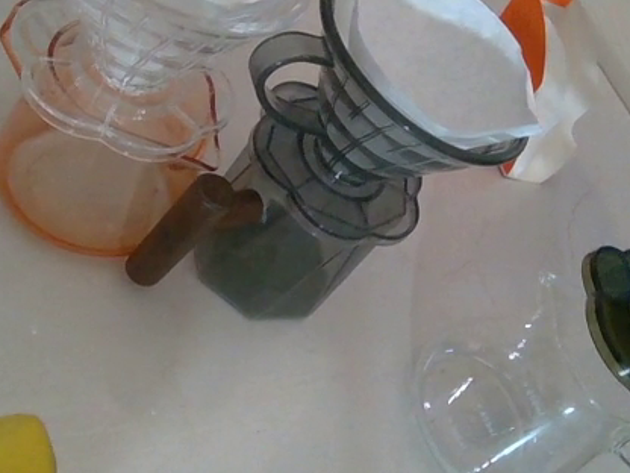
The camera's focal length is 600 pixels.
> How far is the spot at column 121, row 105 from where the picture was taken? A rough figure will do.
That's 26 cm.
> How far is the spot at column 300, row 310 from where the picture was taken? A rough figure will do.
That's 35 cm.
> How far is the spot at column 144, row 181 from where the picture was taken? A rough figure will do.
That's 28 cm.
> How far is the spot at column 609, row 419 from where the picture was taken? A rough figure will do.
That's 28 cm.
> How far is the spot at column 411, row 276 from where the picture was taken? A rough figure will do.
That's 42 cm.
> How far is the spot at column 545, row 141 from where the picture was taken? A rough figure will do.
That's 54 cm.
